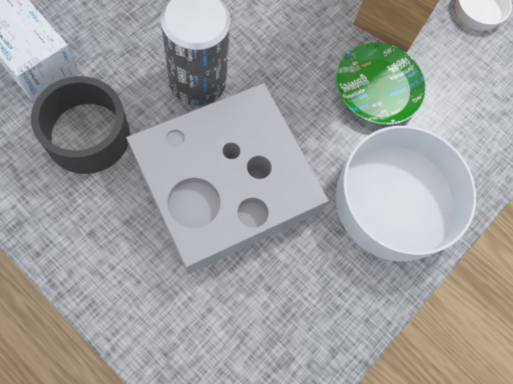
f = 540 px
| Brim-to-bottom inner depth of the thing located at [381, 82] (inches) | 0.5 |
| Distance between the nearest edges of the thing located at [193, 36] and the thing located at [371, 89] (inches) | 5.0 |
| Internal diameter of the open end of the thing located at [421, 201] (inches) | 5.4 |
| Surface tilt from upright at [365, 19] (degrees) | 0 |
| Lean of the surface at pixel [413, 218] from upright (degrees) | 90 |
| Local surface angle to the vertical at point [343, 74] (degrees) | 51 |
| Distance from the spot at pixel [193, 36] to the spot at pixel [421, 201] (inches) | 12.0 |
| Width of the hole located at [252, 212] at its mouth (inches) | 1.2 |
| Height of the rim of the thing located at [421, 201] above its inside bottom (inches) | 1.8 |
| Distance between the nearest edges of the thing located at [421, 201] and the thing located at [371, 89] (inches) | 0.7 |
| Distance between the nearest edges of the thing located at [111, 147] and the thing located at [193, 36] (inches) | 2.3 |
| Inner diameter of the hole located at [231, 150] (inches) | 0.7 |
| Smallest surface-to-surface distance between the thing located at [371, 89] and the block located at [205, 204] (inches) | 3.3 |
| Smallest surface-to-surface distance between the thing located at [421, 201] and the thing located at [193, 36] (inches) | 6.3 |
